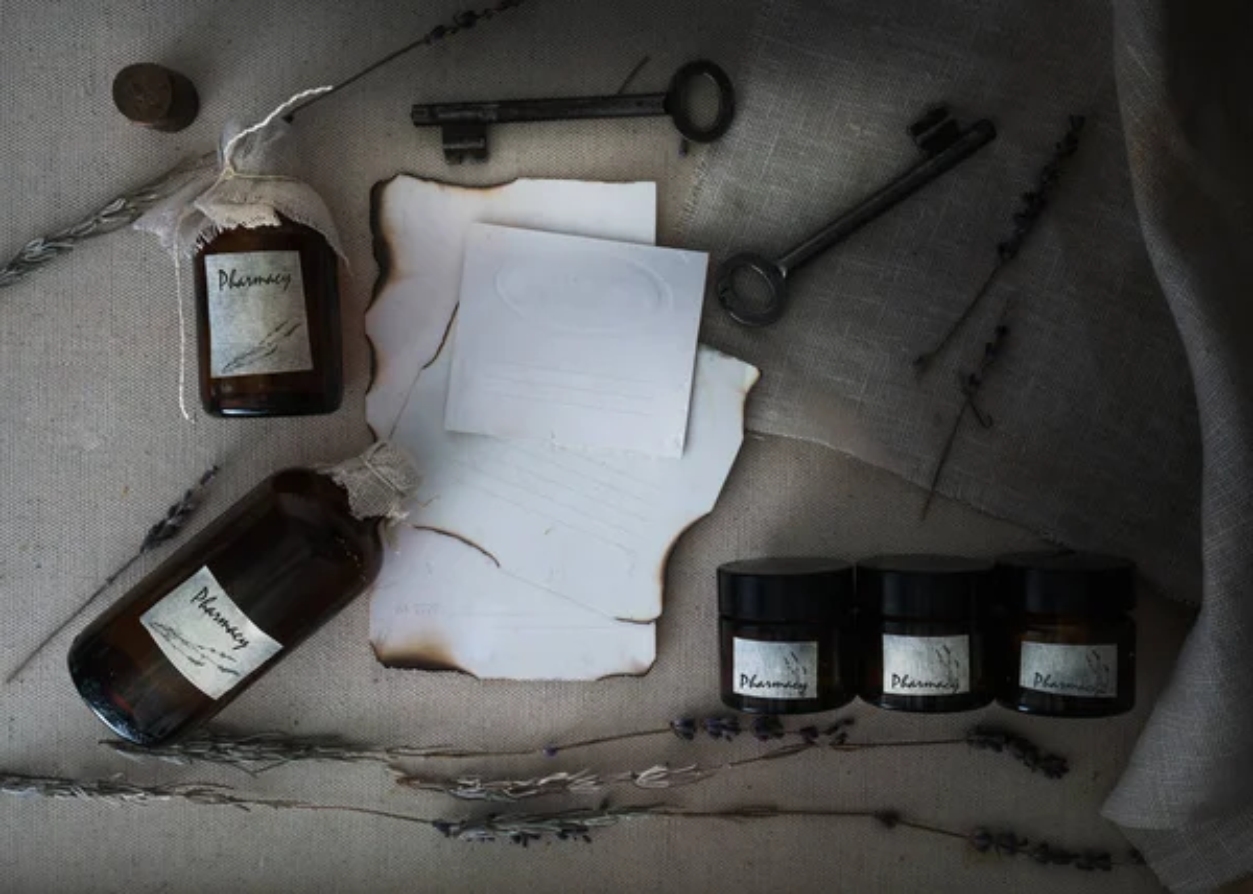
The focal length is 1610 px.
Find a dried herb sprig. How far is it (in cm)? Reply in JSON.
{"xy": [546, 784], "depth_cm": 51.3}
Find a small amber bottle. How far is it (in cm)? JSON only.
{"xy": [237, 598], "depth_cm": 47.0}
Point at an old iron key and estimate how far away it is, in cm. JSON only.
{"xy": [562, 109], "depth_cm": 50.0}
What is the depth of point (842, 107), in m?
0.500
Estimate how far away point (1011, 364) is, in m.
0.500
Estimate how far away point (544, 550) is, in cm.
51.3
